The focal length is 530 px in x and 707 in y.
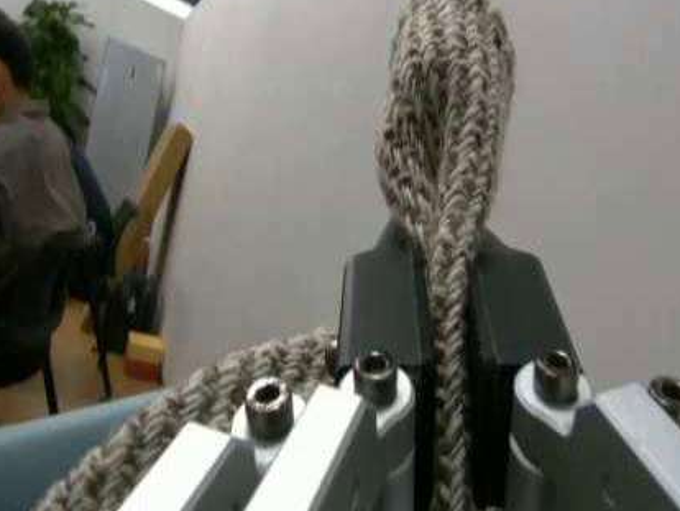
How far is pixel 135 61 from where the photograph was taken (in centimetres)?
426.1

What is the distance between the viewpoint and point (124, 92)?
13.783 feet

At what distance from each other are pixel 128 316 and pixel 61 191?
5.283ft

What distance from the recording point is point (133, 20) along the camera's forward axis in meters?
4.468

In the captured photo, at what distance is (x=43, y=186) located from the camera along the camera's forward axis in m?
1.627

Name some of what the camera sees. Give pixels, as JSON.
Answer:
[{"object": "knit", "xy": [445, 101]}]

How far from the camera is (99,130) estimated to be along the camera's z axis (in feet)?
13.460

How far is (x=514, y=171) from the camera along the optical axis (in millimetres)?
803

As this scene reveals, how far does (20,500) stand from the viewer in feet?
3.718

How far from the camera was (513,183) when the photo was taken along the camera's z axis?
0.798 m

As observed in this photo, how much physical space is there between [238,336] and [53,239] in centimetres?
61.2

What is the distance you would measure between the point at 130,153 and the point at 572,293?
13.212 ft

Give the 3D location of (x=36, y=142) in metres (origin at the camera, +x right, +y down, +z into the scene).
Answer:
(-0.889, -0.251, 1.631)

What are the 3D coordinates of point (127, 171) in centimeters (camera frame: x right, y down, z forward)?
(-160.1, -47.8, 415.6)
